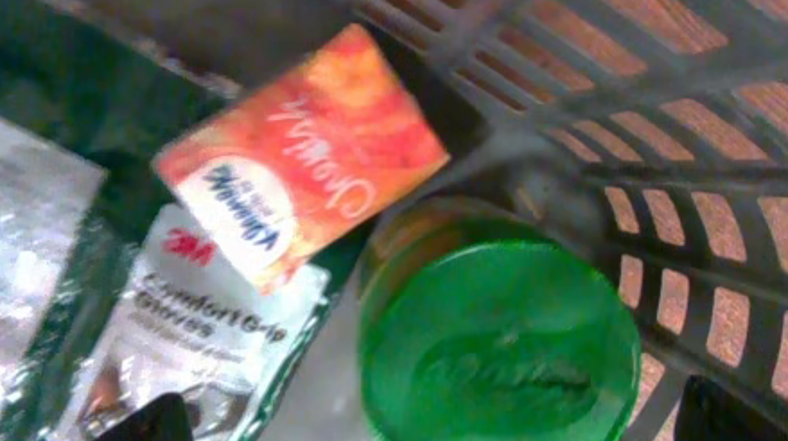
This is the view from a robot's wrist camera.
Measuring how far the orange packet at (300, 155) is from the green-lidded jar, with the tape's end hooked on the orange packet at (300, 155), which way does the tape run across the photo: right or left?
Right.
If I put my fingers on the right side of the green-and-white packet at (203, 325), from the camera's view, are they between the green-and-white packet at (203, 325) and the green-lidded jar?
Yes.
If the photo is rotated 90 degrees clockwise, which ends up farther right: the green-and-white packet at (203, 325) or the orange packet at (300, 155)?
The orange packet.
